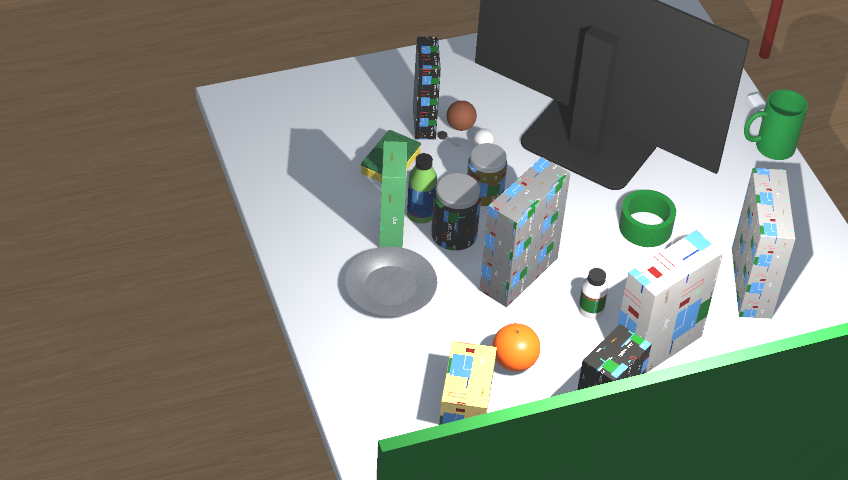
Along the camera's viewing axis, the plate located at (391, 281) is 310 cm out.
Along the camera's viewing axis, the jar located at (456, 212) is 308 cm out.
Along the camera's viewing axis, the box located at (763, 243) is 294 cm out.
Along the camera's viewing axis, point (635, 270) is 286 cm out.
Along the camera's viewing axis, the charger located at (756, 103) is 342 cm out.
